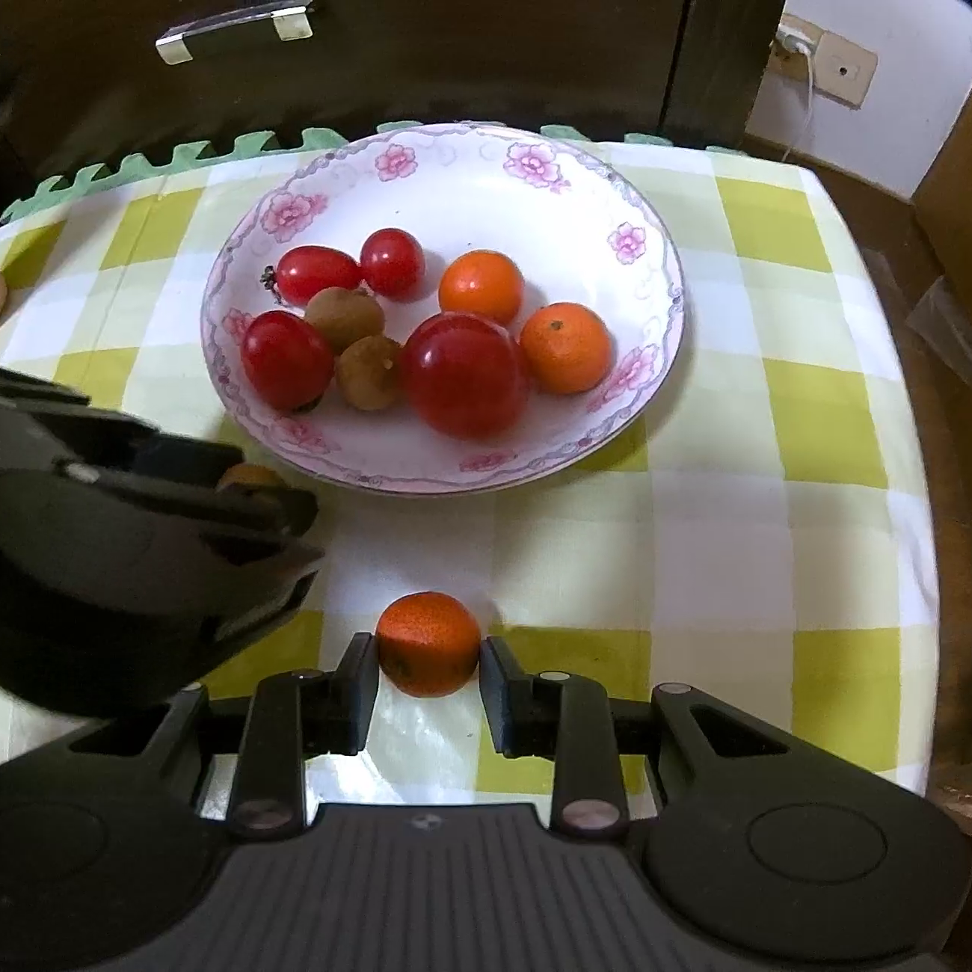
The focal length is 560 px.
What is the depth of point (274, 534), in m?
0.120
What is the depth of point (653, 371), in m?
0.169
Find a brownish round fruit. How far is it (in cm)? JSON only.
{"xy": [344, 315], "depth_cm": 19.2}
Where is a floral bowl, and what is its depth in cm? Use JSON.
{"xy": [464, 187], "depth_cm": 22.6}
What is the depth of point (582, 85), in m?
0.221
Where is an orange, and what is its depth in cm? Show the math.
Pixel: (427, 635)
Edges: (422, 592), (435, 696)
Size in the image = sqrt((435 - 422)^2 + (696 - 592)^2) = 105 px
Actual size ≈ 2.7 cm
Distance from the camera = focal length * actual size / size in the image = 560 * 2.7 / 105 = 14.4 cm
